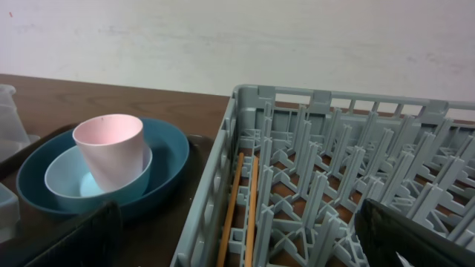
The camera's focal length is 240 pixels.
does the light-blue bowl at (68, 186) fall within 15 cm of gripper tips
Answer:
No.
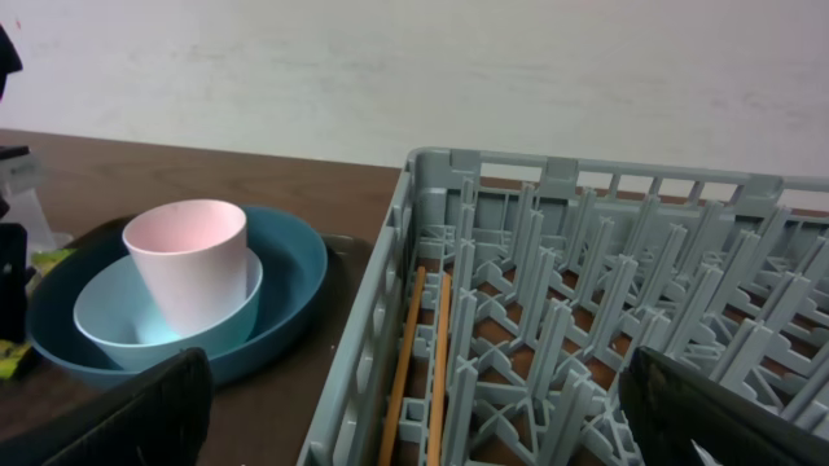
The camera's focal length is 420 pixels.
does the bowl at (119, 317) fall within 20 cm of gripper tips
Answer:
No.
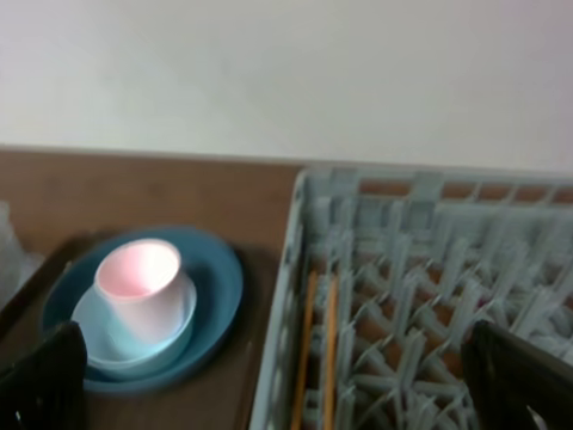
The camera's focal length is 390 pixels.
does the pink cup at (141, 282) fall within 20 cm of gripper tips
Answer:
No.
